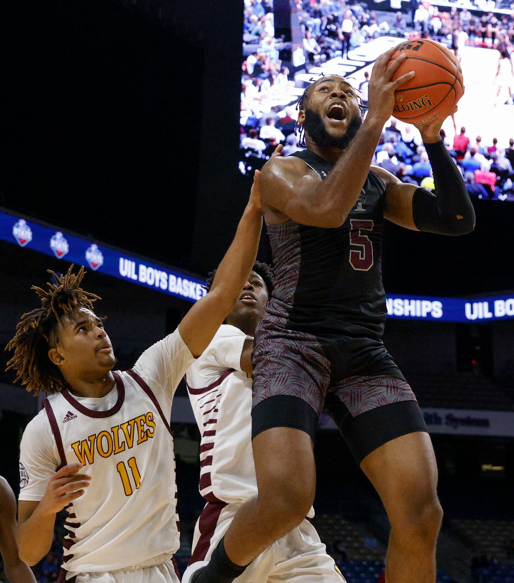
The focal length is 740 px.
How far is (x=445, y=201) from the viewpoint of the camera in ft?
10.1

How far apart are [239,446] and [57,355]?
3.36ft

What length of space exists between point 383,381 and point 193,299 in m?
13.7

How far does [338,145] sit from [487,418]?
15807 mm

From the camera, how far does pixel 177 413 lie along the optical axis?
1602 centimetres

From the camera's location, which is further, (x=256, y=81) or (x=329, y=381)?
(x=256, y=81)

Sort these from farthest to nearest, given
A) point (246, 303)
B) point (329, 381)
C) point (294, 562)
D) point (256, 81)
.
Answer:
point (256, 81)
point (246, 303)
point (294, 562)
point (329, 381)

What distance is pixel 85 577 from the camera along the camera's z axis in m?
3.25

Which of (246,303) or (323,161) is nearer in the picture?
(323,161)

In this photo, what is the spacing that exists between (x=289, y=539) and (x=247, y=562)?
793 mm

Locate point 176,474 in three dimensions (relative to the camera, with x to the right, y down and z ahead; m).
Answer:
(-1.97, 4.51, 18.19)

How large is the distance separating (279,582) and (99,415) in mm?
1182

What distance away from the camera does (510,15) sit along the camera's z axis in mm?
17266

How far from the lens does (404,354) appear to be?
70.3 feet

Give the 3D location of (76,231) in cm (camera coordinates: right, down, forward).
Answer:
(-354, -119, 1450)

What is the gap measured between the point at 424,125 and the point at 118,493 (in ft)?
6.81

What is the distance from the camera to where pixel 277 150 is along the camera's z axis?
333 cm

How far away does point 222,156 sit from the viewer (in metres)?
19.0

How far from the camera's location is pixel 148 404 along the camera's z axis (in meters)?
3.51

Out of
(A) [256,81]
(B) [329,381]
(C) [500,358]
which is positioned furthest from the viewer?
(C) [500,358]

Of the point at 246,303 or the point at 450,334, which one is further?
the point at 450,334

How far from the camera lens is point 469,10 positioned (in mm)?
17328

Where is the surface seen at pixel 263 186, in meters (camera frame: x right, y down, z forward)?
(0.03, -0.45, 3.14)
